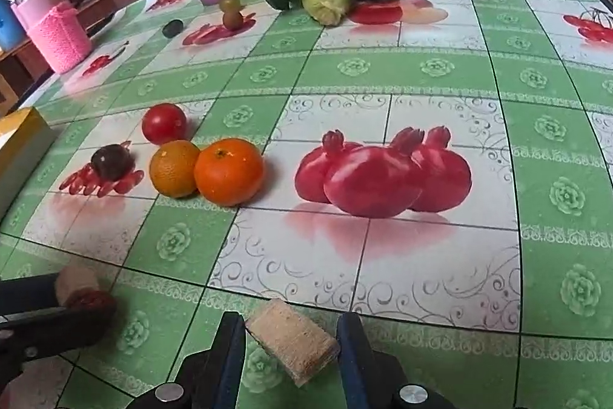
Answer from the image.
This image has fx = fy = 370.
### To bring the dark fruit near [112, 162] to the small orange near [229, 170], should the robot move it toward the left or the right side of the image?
right

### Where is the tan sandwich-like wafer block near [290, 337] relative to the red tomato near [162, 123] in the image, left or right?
right

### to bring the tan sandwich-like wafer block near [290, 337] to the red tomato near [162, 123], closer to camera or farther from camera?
farther

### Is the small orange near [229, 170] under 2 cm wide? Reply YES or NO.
NO

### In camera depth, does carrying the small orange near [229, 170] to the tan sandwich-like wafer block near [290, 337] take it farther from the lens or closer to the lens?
closer

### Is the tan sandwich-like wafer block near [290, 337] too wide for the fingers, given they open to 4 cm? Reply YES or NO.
NO

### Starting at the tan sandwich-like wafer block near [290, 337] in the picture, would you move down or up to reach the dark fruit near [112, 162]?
up

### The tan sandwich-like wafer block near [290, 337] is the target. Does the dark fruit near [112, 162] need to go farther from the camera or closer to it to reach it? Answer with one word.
closer

